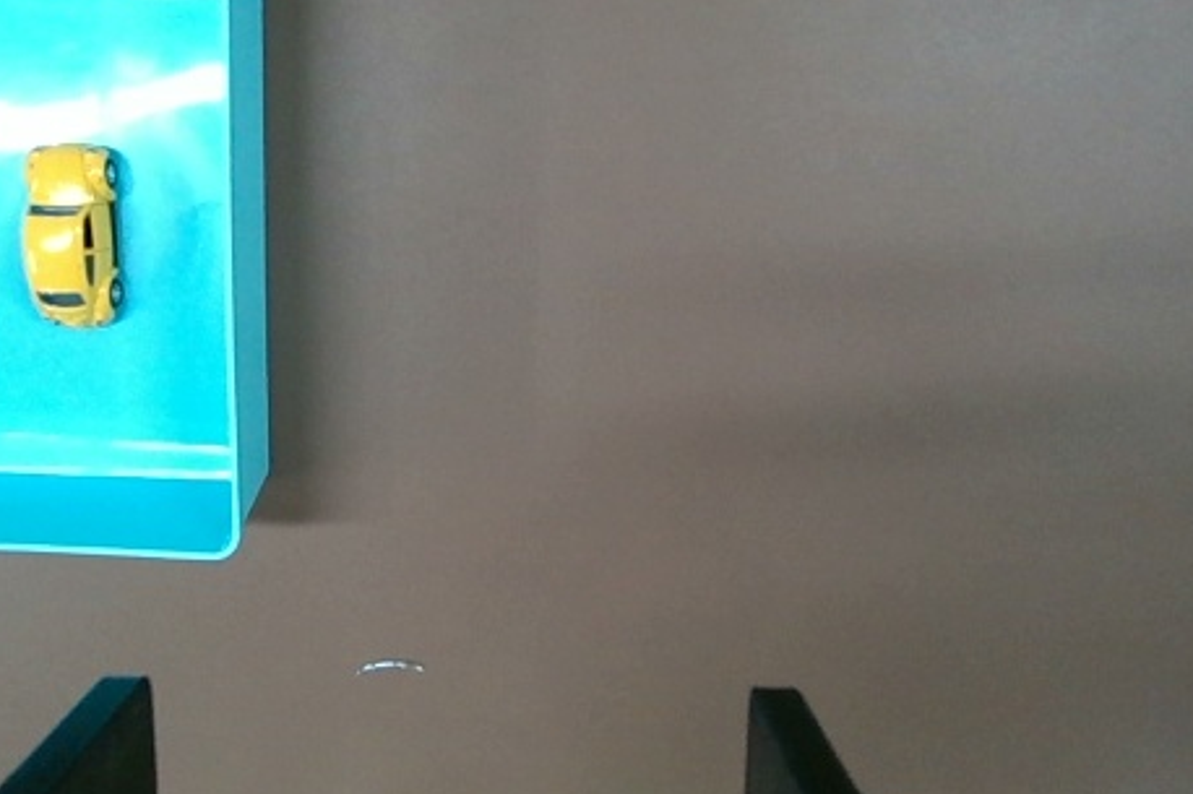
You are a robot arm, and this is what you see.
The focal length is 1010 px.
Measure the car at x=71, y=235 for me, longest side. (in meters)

0.103 metres

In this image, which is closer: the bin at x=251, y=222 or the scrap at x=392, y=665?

the bin

